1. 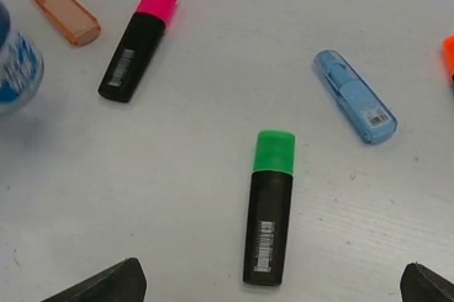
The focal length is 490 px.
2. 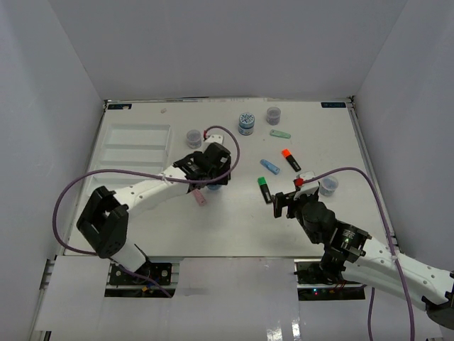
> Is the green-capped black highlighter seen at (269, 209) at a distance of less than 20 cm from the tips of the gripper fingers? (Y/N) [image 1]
Y
